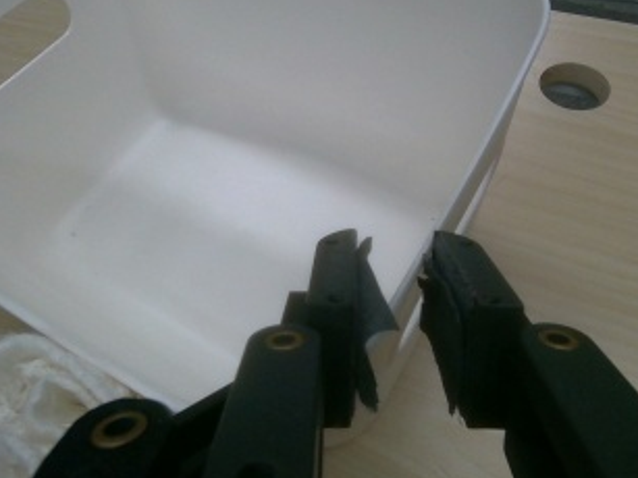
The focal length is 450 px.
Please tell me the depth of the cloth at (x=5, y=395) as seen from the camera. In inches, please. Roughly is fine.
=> 9 inches
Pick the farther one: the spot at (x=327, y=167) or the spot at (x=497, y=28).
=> The spot at (x=327, y=167)
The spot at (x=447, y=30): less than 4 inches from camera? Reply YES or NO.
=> NO
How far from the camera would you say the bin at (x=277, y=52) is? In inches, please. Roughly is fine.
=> 11 inches
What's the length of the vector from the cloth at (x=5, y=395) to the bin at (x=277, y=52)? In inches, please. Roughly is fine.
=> 9 inches
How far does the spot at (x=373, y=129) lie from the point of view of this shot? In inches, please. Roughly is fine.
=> 10 inches
